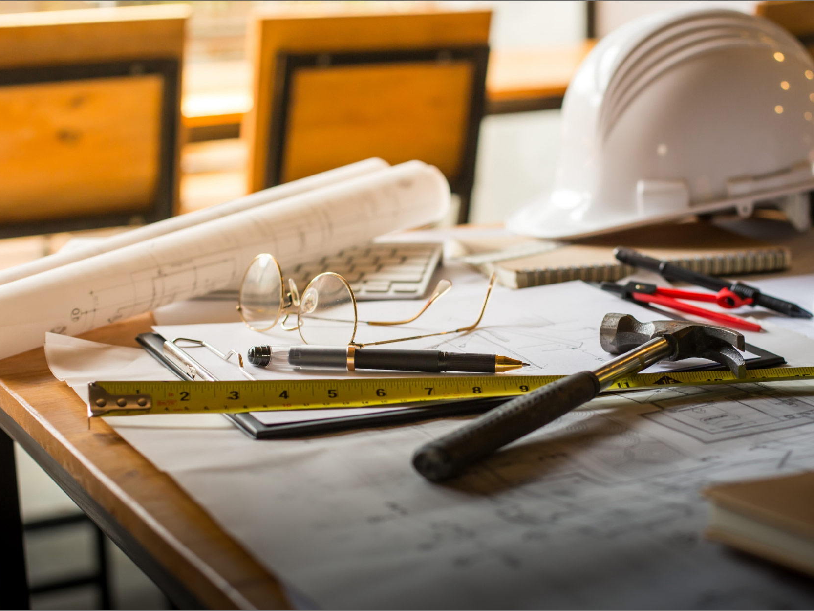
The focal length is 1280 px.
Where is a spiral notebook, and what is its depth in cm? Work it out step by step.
Pixel: (603, 263)
Endpoints: (456, 257), (789, 251)
Apparent size = √((789 - 456)² + (257 - 251)²) = 333 px
Real size ≈ 23.2 cm
Distance from the camera = focal length × real size / apparent size = 1280 × 23.2 / 333 = 89.2 cm
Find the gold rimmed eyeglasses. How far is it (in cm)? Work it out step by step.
Pixel: (321, 307)
Endpoints: (239, 296), (478, 322)
Apparent size = √((478 - 239)² + (322 - 296)²) = 240 px
Real size ≈ 14.0 cm
Distance from the camera = focal length × real size / apparent size = 1280 × 14.0 / 240 = 74.7 cm
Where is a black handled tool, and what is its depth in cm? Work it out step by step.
Pixel: (581, 389)
Endpoints: (416, 464), (728, 329)
Apparent size = √((728 - 416)² + (464 - 329)²) = 340 px
Real size ≈ 16.0 cm
Distance from the camera = focal length × real size / apparent size = 1280 × 16.0 / 340 = 60.2 cm
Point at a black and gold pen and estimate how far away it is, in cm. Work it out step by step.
Pixel: (376, 360)
Endpoints: (248, 354), (524, 363)
Apparent size = √((524 - 248)² + (363 - 354)²) = 276 px
Real size ≈ 14.3 cm
Distance from the camera = focal length × real size / apparent size = 1280 × 14.3 / 276 = 66.3 cm
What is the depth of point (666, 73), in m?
0.894
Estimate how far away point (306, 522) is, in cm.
53.0
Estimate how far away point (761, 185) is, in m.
0.910
